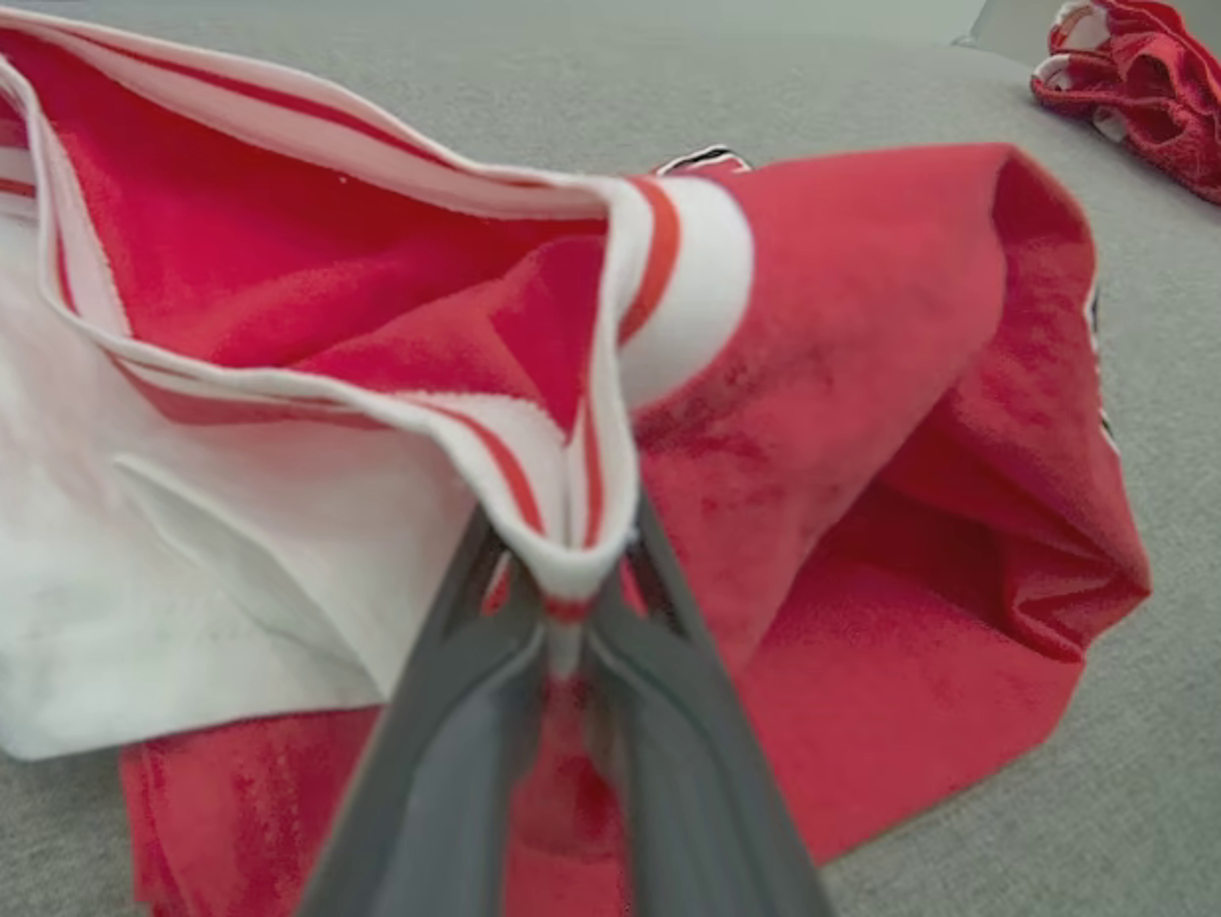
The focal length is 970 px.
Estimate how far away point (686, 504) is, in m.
0.122
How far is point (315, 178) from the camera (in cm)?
17.3
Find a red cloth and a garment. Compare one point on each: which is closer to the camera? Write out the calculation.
Red cloth: at (1131, 76), depth ≈ 46.9 cm
Garment: at (771, 342), depth ≈ 12.2 cm
Depths: 12.2 < 46.9
Closer to the camera: garment
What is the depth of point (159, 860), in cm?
12.9
